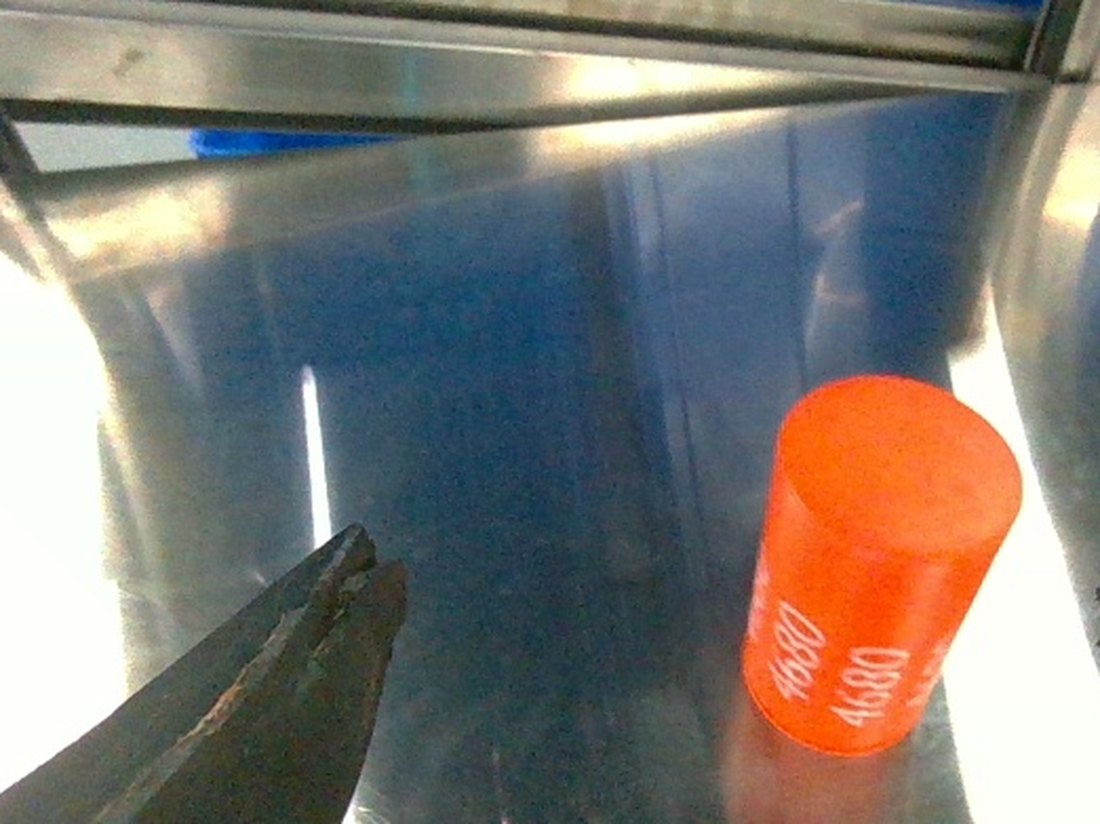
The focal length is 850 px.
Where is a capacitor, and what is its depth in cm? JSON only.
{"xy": [886, 565], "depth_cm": 15.5}
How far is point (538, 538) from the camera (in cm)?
25.8
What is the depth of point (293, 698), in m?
0.078
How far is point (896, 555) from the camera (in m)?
0.153
